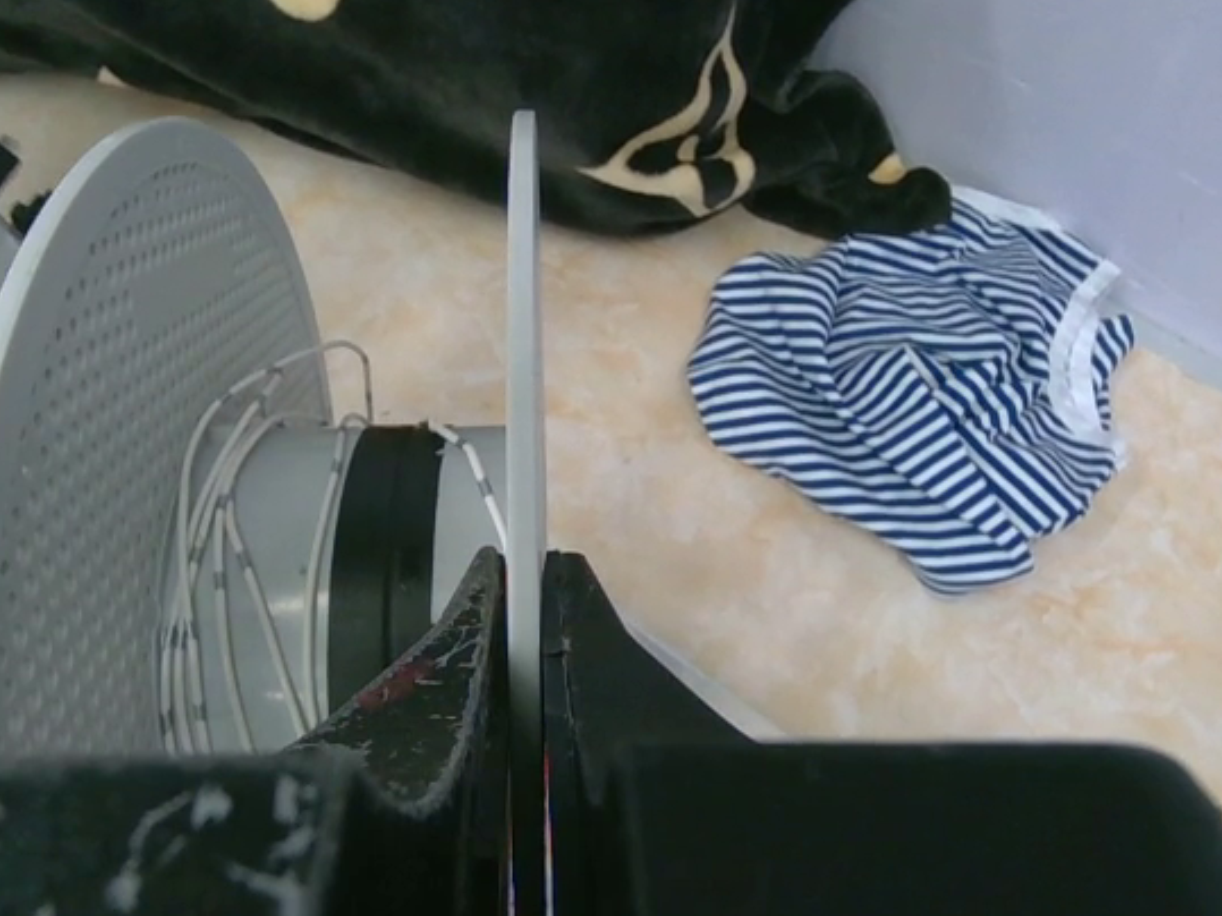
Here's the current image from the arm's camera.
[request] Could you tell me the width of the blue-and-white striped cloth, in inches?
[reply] 9 inches
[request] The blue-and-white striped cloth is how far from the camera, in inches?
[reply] 21 inches
